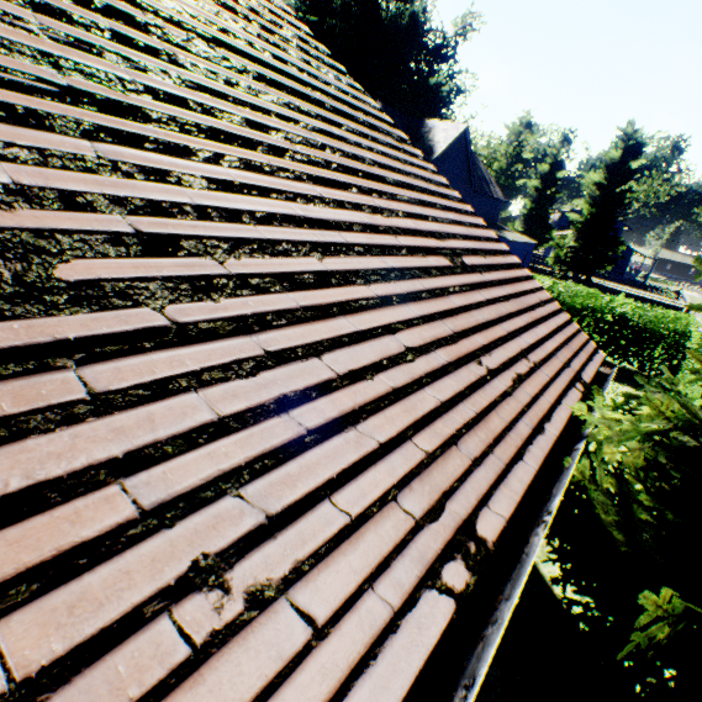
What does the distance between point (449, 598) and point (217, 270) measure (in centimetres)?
179

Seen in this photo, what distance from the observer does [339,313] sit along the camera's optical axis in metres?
2.21

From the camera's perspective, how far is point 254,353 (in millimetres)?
1690

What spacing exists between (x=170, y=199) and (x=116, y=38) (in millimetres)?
1057

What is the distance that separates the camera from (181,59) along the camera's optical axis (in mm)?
2333

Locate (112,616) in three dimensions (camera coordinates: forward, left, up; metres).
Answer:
(1.01, 0.60, -0.67)

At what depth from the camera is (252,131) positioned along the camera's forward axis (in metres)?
2.48

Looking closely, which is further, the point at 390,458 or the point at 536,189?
the point at 536,189

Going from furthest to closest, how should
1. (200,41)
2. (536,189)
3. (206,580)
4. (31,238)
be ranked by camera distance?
1. (536,189)
2. (200,41)
3. (31,238)
4. (206,580)

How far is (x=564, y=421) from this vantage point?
3710 millimetres

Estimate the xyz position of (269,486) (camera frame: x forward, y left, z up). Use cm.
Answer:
(146, 30, -50)

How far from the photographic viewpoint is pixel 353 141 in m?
3.49

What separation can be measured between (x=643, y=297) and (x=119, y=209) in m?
50.6

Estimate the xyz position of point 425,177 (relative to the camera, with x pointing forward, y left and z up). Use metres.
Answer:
(4.37, -0.83, 1.94)

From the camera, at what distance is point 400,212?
11.3 feet

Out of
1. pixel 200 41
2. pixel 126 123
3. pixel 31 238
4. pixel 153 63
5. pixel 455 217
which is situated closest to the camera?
pixel 31 238

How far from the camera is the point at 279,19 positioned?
369 centimetres

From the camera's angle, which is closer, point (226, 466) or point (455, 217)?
point (226, 466)

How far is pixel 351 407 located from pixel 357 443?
0.18m

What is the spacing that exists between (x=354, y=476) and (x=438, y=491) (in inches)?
22.6

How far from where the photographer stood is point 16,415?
3.50 ft

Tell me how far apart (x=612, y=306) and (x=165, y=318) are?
2008 cm

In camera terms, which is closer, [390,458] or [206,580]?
[206,580]
